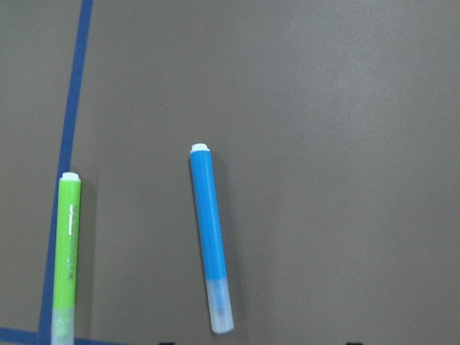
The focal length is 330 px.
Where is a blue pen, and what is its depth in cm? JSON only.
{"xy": [200, 154], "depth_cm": 24.4}
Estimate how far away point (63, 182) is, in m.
0.252
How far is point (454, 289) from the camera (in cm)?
23.5
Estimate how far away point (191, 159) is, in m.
0.248
